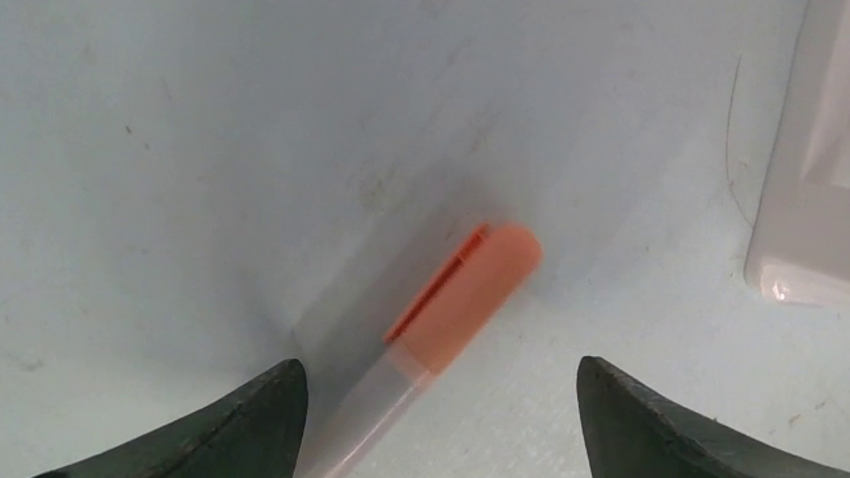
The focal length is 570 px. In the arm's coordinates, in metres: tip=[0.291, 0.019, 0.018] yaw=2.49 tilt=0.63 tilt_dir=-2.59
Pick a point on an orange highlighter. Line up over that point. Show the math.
Orange highlighter: pixel (469, 289)
Going straight down, the gripper lands at: (431, 361)
Offset right in the image ≈ 0.010 m
Offset up in the image ≈ 0.020 m
Image right, in the arm's axes = (cos(yaw), sin(yaw)) = (cos(2.49), sin(2.49)) = (-0.795, 0.606)
Image up, in the arm's axes = (-sin(yaw), cos(yaw)) = (-0.606, -0.795)
Move = offset right * image right + offset up * image up = 0.010 * (-0.795, 0.606) + 0.020 * (-0.606, -0.795) = (-0.020, -0.010) m
Goal = tip + move = (0.291, 0.019) + (-0.020, -0.010) = (0.271, 0.009) m
Length of the move = sqrt((-0.020)^2 + (-0.010)^2) = 0.022 m
Already lined up (within 0.02 m)? 0.022 >= 0.02, so no
